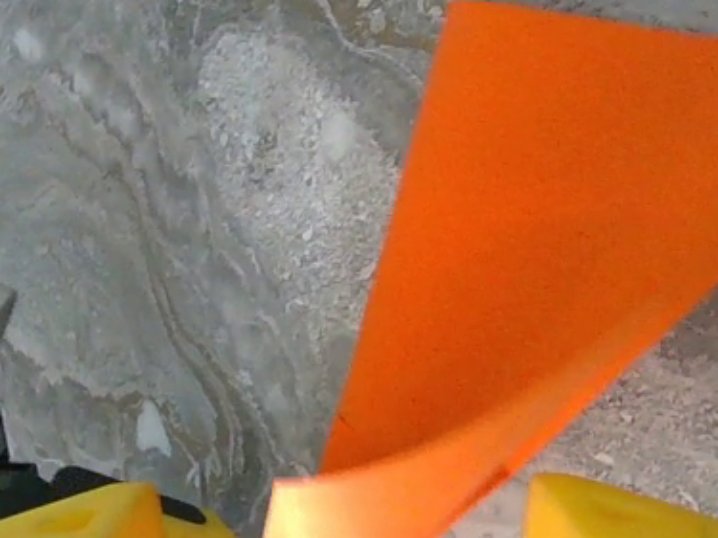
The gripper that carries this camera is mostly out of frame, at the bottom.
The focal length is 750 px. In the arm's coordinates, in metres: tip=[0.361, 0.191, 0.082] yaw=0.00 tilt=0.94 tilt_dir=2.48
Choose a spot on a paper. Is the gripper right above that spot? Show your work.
Paper: at (563, 234)
Going straight down, the gripper lands at: (597, 439)
Offset right in the picture ≈ -0.003 m
Offset up in the picture ≈ 0.038 m
Picture right, in the arm's axes = (cos(yaw), sin(yaw)) = (cos(0.00), sin(0.00)) = (1.000, 0.000)
Picture up, in the arm's axes = (-sin(yaw), cos(yaw)) = (0.000, 1.000)
Move = offset right * picture right + offset up * picture up = -0.003 * (1.000, 0.000) + 0.038 * (0.000, 1.000) = (-0.003, 0.038) m
New position = tip + move = (0.361, 0.191) + (-0.003, 0.038) = (0.358, 0.229) m
Length of the move = sqrt((-0.003)^2 + 0.038^2) = 0.038 m
Lined up (within 0.02 m)? 0.038 >= 0.02, so no
